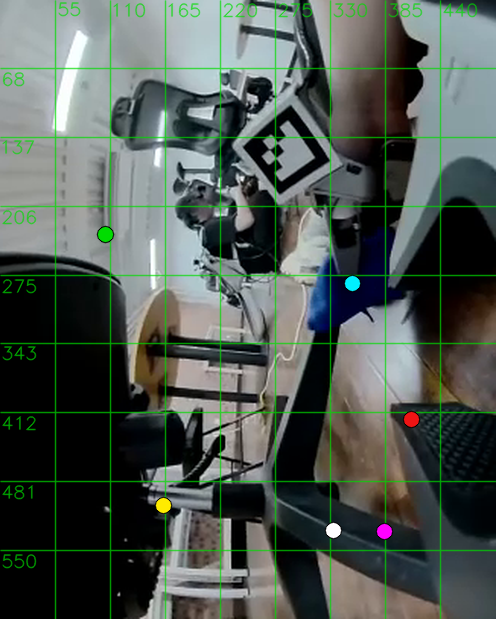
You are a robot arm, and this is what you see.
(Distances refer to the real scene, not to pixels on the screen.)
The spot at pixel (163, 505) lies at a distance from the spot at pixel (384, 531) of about 27.6 cm.
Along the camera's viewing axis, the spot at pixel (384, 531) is 10.2 cm out.
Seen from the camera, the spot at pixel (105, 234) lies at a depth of 408.8 cm.
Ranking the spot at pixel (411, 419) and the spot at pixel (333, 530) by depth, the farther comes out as the spot at pixel (333, 530).
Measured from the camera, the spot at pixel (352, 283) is 26.0 cm away.
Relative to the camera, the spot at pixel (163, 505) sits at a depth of 23.6 cm.
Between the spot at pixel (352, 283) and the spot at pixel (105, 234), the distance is 496.5 cm.
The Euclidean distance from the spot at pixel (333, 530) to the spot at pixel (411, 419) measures 16.3 cm.
